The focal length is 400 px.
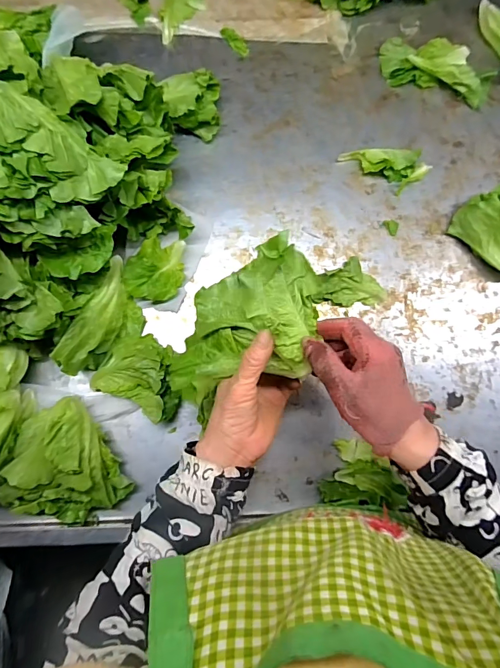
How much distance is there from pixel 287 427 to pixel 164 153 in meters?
0.37

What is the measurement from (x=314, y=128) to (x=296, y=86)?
7.0cm

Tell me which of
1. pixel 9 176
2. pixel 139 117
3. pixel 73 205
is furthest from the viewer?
pixel 139 117

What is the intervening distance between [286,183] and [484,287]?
30.7cm

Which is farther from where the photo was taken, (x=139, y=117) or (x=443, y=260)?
(x=443, y=260)

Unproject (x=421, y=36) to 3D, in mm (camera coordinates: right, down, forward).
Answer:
(258, -446, 603)

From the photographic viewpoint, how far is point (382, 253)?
1.800 feet

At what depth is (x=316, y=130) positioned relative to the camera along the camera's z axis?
0.57 m

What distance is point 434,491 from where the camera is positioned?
1.071 feet

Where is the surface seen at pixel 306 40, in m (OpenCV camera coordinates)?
(0.084, -0.432, 0.592)

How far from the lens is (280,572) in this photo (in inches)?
10.21

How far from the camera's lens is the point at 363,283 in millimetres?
529

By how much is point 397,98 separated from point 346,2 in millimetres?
157

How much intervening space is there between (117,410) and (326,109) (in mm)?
509

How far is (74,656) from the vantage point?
1.040 ft

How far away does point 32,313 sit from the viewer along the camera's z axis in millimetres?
432

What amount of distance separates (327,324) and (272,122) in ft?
1.13

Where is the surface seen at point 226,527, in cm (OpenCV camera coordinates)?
(-2.2, 18.4, 38.1)

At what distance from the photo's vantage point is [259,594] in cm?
24.5

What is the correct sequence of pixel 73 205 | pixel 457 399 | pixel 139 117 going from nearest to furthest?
pixel 73 205 < pixel 139 117 < pixel 457 399

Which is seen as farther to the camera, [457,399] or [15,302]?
[457,399]

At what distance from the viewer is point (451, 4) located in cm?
62.1
